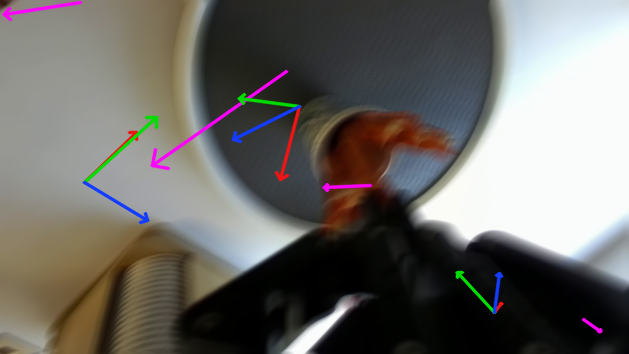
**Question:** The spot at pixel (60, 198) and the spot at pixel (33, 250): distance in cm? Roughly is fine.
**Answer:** 8

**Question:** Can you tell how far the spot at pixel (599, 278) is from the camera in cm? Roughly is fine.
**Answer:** 10

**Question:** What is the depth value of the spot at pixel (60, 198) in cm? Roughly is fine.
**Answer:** 43

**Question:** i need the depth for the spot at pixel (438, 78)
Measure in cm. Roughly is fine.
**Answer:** 50

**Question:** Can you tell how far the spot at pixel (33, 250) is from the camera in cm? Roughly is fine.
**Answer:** 45

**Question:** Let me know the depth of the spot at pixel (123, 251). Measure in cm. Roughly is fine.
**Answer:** 48

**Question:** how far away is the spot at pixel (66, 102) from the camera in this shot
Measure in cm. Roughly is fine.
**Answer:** 39

